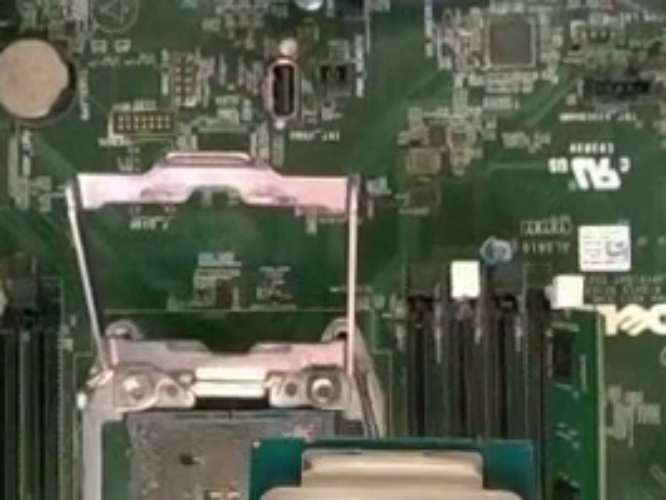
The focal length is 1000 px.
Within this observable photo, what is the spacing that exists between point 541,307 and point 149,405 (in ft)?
0.325

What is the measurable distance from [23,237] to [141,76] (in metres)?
0.051

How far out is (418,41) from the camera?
0.833 feet

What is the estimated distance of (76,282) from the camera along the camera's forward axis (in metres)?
0.254

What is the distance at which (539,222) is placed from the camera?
253 millimetres

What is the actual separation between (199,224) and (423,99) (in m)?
0.065

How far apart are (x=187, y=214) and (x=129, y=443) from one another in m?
0.059

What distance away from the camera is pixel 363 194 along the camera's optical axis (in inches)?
9.98

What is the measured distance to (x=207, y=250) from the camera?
0.254m

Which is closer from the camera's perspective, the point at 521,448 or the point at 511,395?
the point at 521,448

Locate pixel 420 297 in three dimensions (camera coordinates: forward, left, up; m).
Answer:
(0.243, -0.021, -0.011)

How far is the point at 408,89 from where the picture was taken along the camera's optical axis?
25.4cm

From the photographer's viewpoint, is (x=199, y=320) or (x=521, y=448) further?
(x=199, y=320)

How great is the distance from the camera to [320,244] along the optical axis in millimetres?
254

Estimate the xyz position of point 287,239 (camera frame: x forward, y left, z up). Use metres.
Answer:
(0.254, 0.011, 0.003)

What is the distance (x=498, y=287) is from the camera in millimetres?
235

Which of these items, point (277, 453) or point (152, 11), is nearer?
point (277, 453)

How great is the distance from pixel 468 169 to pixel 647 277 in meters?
0.053

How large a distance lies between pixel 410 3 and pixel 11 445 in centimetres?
15.0

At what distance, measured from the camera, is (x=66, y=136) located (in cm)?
25.5

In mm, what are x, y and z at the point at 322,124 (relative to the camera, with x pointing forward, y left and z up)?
(254, 3, 32)
